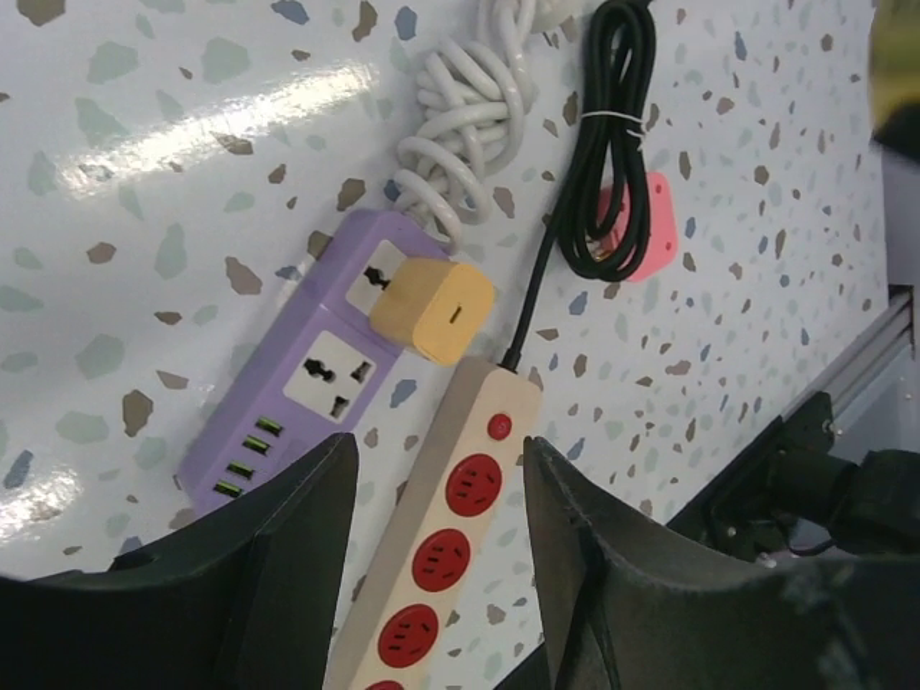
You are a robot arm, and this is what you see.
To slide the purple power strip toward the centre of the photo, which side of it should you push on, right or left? left
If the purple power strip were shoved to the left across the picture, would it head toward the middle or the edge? the edge
